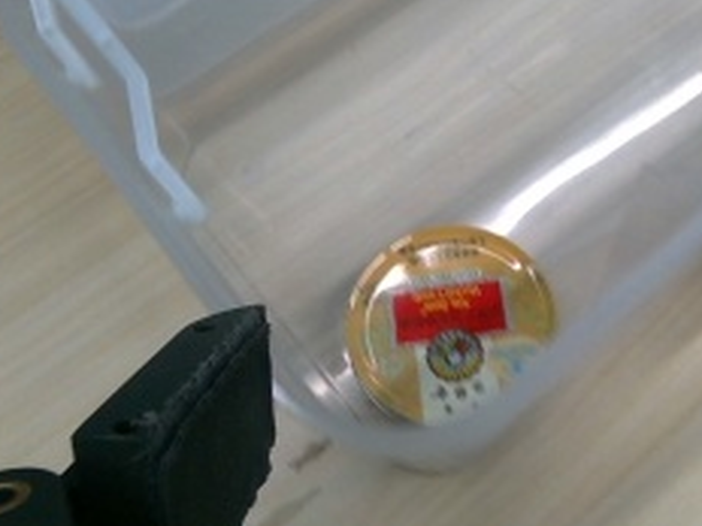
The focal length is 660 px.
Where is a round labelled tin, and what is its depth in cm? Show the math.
Pixel: (452, 312)
Edges: (370, 394), (516, 249)
Span in the image = √((516 - 370)² + (394 - 249)²) = 206 px
Physical span ≈ 6.8 cm
Depth = focal length × physical span / span in the image = 660 × 6.8 / 206 = 21.8 cm
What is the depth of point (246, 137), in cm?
27.6
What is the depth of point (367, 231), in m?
0.257
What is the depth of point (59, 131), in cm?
28.2
